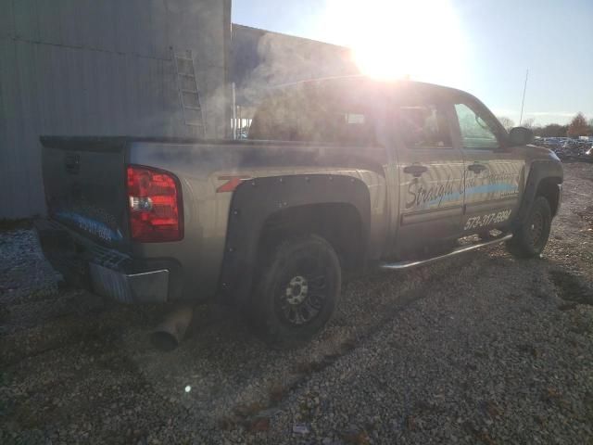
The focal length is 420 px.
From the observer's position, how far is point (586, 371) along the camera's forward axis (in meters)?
2.66

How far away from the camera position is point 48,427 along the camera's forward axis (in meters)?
2.06

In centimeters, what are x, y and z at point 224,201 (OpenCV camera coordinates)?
(-39, -11, 232)

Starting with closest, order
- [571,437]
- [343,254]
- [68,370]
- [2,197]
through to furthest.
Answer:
[571,437] → [68,370] → [343,254] → [2,197]

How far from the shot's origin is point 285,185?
101 inches

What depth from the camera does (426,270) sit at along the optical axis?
4.64 meters

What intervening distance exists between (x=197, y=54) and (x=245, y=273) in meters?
6.57

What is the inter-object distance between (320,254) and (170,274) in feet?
3.40

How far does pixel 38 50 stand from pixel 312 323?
20.7 ft

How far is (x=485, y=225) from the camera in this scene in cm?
438

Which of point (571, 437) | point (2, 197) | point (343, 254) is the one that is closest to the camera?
point (571, 437)

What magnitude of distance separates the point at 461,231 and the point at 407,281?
722 mm

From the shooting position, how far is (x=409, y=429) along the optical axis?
6.91 ft

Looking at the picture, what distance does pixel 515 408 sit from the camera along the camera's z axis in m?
2.28

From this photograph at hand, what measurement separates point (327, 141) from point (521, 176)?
7.95ft

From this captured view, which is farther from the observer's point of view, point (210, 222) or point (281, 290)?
point (281, 290)

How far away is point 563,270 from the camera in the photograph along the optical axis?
4742mm

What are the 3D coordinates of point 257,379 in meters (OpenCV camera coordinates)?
(-0.24, 0.94, 2.53)

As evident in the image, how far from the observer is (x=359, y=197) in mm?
2975

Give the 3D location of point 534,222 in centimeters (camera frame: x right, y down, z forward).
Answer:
(287, 1, 512)

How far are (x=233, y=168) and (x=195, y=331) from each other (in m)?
1.38

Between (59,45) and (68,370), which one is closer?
(68,370)
